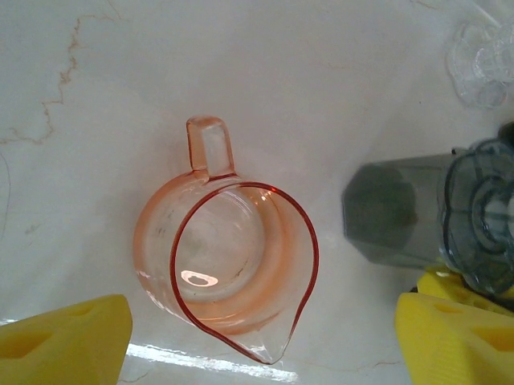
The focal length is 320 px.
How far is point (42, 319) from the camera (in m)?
0.074
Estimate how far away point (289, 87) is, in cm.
25.7
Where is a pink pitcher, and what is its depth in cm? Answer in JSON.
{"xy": [229, 257], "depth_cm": 23.4}
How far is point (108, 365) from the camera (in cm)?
8.2
